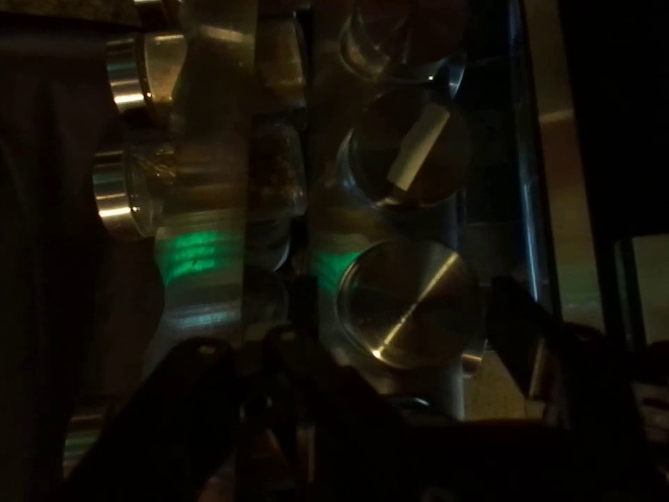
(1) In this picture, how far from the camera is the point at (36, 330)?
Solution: about 50.2 centimeters
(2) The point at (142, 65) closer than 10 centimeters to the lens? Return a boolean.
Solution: false
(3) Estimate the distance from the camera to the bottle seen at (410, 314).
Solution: about 17.9 centimeters
